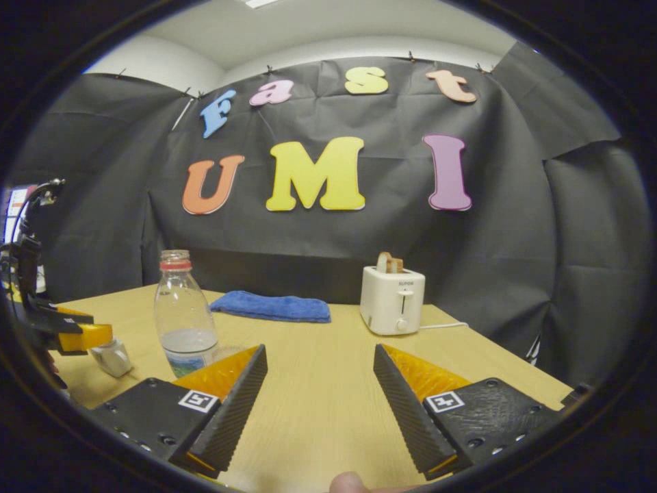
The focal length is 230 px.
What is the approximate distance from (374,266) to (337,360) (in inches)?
13.38

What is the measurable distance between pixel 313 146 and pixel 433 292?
2.410 ft

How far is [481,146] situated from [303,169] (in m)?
0.674

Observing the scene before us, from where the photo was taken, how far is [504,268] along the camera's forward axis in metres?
0.541

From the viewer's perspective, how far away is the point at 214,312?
0.556 m

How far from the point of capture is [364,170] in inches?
27.39

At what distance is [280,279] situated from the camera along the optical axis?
29.47 inches

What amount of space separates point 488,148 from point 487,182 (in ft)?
0.558

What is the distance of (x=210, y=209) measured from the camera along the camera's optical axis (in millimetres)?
842

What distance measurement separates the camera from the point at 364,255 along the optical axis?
685mm

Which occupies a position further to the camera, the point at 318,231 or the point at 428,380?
the point at 318,231

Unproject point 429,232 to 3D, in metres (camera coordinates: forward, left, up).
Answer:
(0.620, -0.308, 0.050)

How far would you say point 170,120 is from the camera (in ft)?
3.302

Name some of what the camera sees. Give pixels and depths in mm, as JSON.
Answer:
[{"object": "bottle", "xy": [183, 322], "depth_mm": 148}]

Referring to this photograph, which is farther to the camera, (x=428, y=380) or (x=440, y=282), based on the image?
(x=440, y=282)

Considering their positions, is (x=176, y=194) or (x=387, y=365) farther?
(x=176, y=194)

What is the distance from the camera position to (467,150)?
58.0 cm

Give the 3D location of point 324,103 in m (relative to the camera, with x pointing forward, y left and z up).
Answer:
(0.801, 0.012, 0.740)
